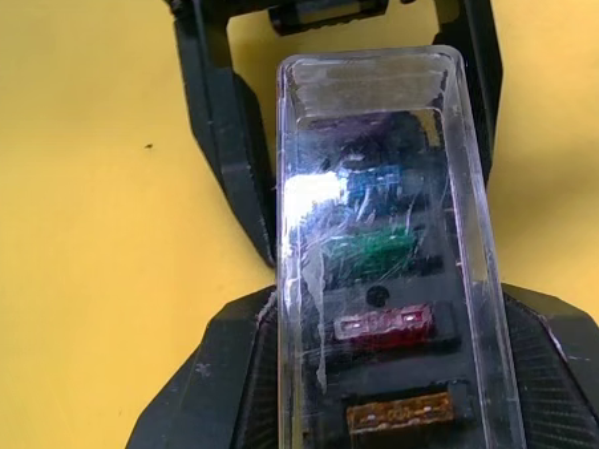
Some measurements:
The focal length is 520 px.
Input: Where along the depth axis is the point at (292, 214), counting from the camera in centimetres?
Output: 9.8 centimeters
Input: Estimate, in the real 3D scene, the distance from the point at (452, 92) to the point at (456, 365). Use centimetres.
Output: 5.4 centimeters
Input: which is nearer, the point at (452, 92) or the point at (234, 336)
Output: the point at (234, 336)
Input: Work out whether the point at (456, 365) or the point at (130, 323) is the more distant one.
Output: the point at (130, 323)
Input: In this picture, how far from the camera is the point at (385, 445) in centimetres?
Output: 8.0 centimeters
